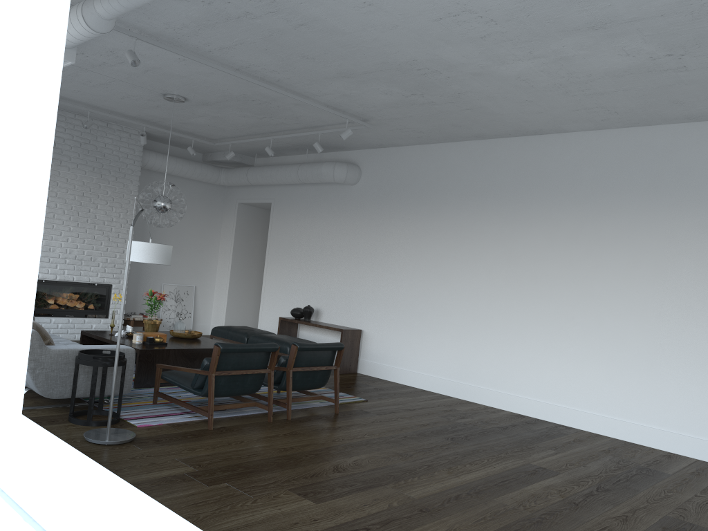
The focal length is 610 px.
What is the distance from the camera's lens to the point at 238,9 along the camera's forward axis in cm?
453

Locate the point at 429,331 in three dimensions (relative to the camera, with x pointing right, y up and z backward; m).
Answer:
(0.97, -0.86, -7.94)

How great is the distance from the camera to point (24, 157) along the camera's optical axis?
8.67 ft

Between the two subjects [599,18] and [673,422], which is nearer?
[599,18]

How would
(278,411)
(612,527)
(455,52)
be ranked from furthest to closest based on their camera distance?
(278,411) > (455,52) > (612,527)

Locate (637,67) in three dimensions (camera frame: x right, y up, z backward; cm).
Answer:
(222, 155, -481)

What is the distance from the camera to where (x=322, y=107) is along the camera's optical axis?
672 cm

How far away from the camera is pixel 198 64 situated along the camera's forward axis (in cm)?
592

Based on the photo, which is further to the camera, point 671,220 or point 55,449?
point 671,220

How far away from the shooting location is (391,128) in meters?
7.57

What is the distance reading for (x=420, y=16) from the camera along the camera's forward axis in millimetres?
4310

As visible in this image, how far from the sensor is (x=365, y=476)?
421cm

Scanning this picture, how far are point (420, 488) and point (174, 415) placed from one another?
90.3 inches

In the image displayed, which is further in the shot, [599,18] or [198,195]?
[198,195]

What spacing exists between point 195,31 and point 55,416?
10.8ft

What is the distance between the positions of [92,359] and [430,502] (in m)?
2.74

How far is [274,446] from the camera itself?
4.66m

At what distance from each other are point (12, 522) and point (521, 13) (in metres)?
4.09

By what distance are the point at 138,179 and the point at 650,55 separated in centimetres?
733

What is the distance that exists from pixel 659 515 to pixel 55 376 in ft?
14.8

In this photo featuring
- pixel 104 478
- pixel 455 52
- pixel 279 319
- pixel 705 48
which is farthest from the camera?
pixel 279 319

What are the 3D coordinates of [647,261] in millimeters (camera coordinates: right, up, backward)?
(2970, 45, -6205)

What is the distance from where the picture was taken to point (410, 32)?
4.62 m
